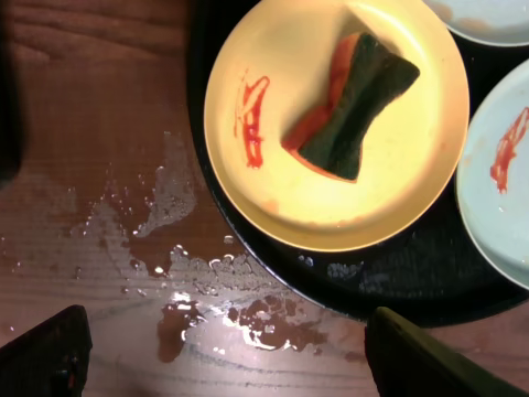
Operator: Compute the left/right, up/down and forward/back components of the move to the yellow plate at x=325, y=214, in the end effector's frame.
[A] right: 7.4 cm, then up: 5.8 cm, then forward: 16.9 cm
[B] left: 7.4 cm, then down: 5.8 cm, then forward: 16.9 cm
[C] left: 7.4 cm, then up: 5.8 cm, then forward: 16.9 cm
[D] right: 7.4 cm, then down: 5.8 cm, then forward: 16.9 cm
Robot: [D]
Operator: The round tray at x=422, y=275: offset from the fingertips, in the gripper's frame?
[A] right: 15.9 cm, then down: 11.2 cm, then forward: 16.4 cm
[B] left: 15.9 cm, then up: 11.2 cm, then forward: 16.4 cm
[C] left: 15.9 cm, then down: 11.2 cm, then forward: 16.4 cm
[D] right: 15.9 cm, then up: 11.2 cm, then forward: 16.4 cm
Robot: [A]
